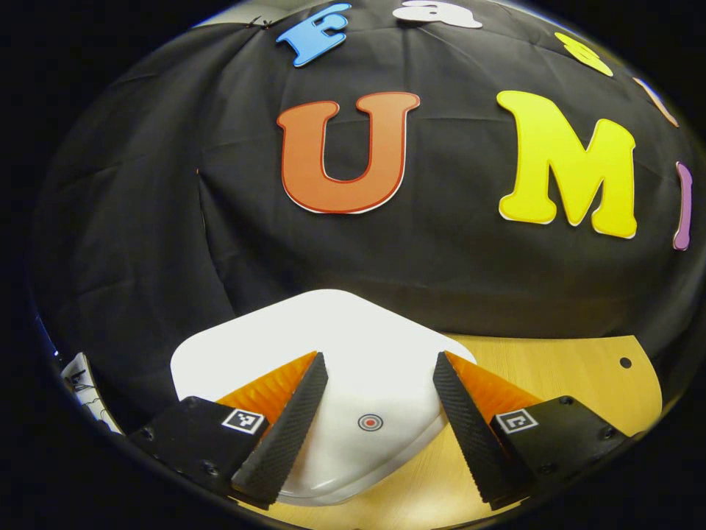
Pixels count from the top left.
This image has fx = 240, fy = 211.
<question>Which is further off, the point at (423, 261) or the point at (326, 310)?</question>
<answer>The point at (423, 261) is deeper.</answer>
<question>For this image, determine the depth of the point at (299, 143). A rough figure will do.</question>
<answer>The depth is 16 inches.</answer>
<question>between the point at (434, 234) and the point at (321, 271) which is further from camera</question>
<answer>Looks like the point at (321, 271).</answer>
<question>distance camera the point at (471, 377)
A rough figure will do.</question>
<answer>I'd say 4 inches.</answer>
